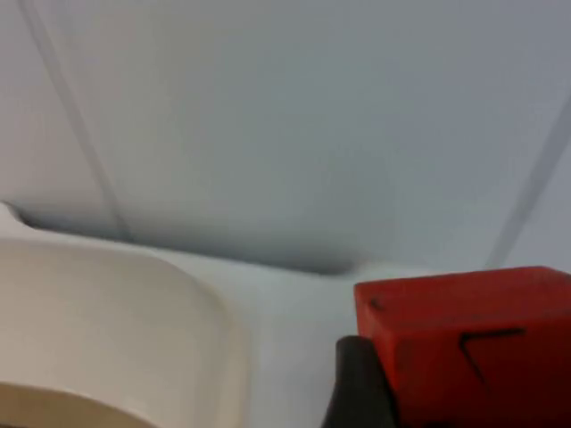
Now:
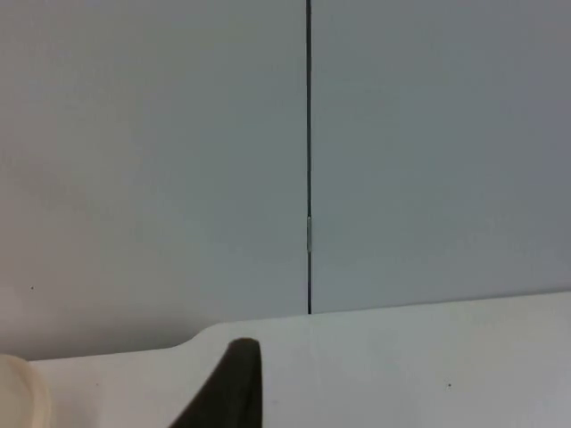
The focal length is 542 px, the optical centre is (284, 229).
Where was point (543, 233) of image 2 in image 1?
out of view
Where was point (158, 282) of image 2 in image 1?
[362, 220]
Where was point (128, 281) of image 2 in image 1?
[332, 212]
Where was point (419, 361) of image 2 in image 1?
out of view
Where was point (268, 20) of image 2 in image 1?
out of view
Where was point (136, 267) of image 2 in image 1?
[346, 202]
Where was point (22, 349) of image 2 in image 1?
[209, 242]
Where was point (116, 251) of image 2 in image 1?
[333, 183]
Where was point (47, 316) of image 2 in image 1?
[242, 221]
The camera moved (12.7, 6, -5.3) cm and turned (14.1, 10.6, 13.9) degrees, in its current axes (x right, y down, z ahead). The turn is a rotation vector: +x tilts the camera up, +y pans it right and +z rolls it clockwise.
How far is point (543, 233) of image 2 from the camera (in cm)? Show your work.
Match in image 1: out of view, so can't triangulate
Estimated depth ≈ 60.5 cm
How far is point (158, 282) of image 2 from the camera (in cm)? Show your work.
Match in image 1: (362, 220)
Lens distortion: small
Corrected for the turn = (362, 220) rotated by (-14.1, -10.6, -13.9) degrees = (274, 347)
Parallax in x = 274 − 158 = 116 px
Pixels from centre = 274 − 284 = -10 px
Depth = (focal length × move right − pixels from centre × move ahead) / parallax = (542 × 12.7 − (-10) × (-5.3)) / 116 = (6883.4 − 53) / 116 = 6830.4 / 116 = 58.9 cm
